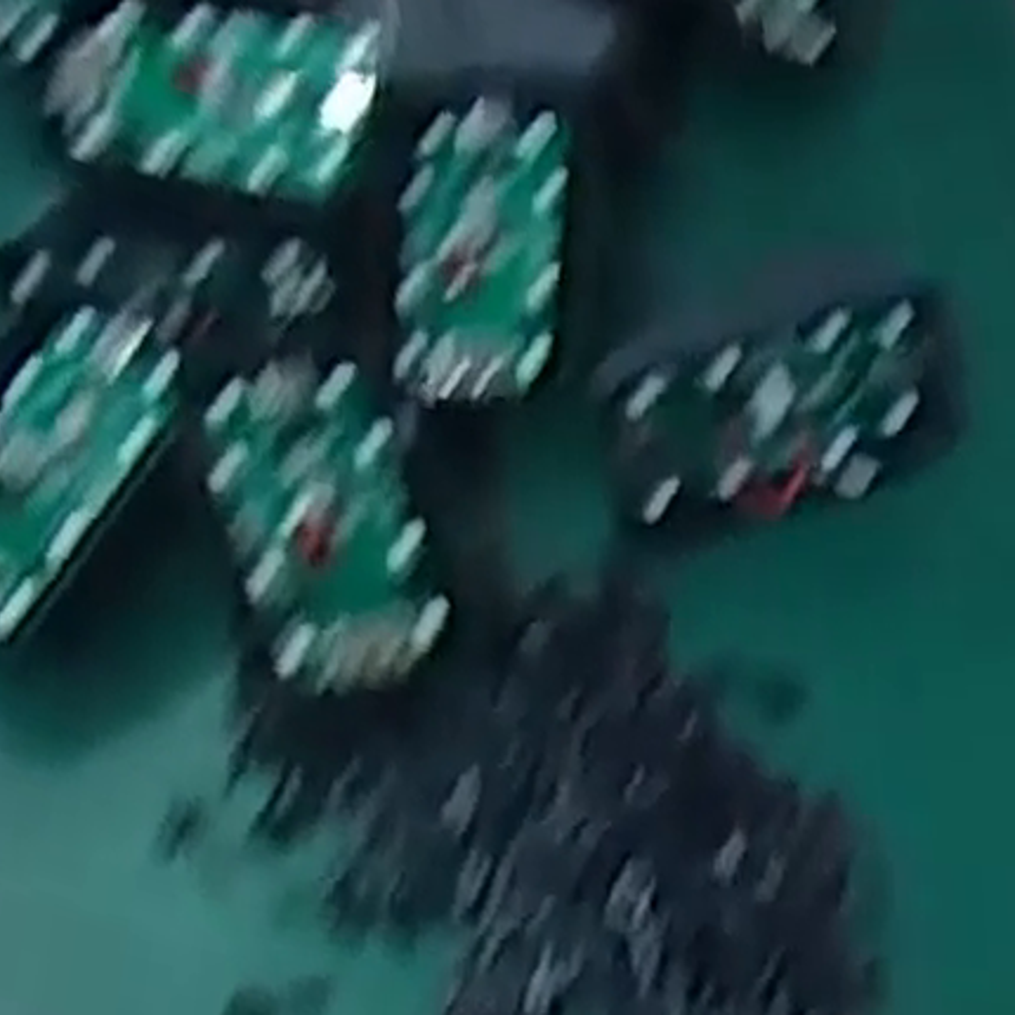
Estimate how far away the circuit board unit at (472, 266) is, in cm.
38.1
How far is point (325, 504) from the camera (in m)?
0.333
